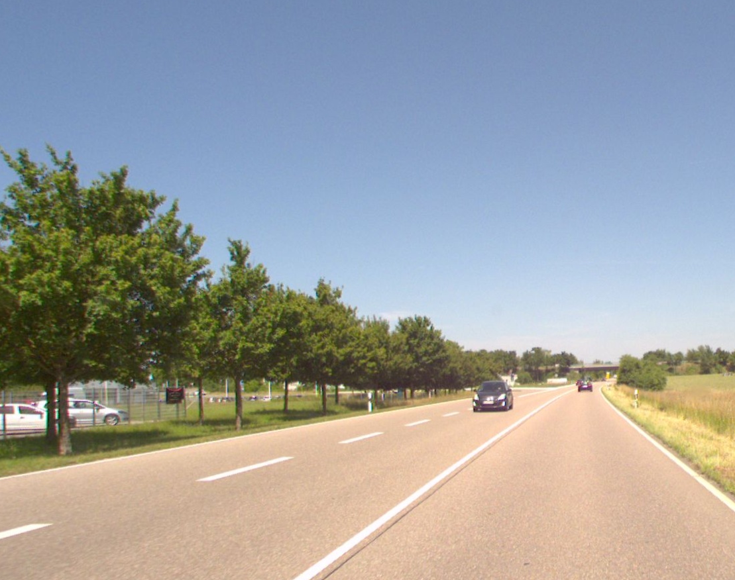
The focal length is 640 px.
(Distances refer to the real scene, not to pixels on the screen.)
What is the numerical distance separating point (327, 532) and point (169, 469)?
23.2ft

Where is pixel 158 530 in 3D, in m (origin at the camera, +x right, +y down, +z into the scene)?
(-2.06, 2.51, 7.42)

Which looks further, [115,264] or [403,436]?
[115,264]

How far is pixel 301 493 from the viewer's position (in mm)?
9095

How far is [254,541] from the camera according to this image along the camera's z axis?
661 cm

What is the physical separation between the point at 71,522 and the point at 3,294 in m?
12.9

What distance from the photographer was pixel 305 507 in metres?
8.27

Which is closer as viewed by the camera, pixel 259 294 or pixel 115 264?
pixel 115 264

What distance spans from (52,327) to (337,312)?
21.3 metres

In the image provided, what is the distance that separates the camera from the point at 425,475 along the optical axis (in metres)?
10.3

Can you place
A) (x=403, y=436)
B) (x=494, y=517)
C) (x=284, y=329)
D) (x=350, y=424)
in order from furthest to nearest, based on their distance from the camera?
1. (x=284, y=329)
2. (x=350, y=424)
3. (x=403, y=436)
4. (x=494, y=517)

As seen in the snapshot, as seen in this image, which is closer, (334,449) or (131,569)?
(131,569)

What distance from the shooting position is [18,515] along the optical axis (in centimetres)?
909

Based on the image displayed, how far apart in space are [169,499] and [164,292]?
12.5 metres

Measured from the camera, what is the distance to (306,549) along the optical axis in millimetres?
6020

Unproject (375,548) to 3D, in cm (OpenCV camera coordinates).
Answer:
(8, 231, 586)

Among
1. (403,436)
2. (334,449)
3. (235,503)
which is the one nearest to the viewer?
(235,503)

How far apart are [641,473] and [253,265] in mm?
25257

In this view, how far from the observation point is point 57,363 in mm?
22769

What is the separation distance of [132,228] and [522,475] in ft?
54.8

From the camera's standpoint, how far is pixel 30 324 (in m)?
20.8

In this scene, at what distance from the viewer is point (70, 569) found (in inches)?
240

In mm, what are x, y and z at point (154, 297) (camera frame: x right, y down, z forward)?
(-5665, 355, 21237)
